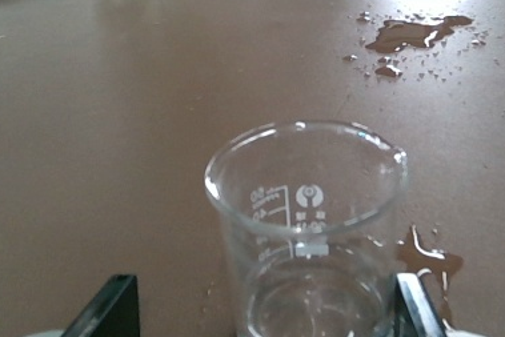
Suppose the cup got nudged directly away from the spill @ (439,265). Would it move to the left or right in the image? left
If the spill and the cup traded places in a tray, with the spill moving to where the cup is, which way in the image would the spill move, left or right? left
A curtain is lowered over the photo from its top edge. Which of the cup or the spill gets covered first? the cup
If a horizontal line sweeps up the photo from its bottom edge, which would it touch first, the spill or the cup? the spill
